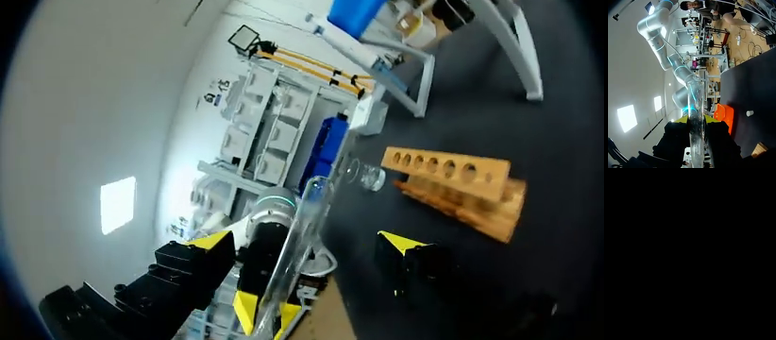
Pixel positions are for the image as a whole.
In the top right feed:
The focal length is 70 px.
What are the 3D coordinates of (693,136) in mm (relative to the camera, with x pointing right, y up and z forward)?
(2, -97, 113)

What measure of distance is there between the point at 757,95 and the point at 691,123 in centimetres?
25.1

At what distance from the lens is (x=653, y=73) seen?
9.181ft

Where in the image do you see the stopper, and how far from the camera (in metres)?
(749, 113), 0.198 metres

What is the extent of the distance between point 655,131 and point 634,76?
2.27 meters

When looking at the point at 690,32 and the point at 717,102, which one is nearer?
the point at 717,102

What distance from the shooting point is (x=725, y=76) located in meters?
0.51

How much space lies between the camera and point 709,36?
3.75 metres

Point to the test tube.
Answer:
(695, 98)

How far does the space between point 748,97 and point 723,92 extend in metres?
0.31

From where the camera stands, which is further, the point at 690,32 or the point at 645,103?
the point at 690,32

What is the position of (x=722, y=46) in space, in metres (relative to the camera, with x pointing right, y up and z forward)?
(0.978, 1.250, 2.094)

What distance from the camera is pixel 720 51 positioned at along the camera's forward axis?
217.2 cm

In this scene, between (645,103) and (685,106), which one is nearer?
(685,106)

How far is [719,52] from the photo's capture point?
88.85 inches

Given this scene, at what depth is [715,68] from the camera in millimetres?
3329

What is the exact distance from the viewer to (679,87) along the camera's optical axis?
5.31 m

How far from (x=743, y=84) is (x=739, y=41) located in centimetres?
152.0
